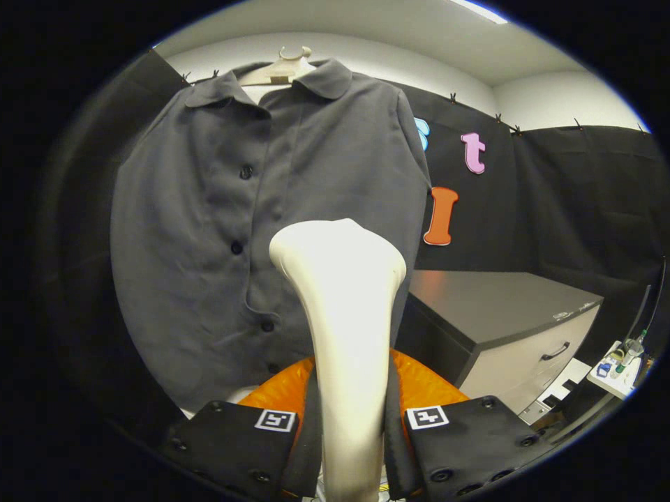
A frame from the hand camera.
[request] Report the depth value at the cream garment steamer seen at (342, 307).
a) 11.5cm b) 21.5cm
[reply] a
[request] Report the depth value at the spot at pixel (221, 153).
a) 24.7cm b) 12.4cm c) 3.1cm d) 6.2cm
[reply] a
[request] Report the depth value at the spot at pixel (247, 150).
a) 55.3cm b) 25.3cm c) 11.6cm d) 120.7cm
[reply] b
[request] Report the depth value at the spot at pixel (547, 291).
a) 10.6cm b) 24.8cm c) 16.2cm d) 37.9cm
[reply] d
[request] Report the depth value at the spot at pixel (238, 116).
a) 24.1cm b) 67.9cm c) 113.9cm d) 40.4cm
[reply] a
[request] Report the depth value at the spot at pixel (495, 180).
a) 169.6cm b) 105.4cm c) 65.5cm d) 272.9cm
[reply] b
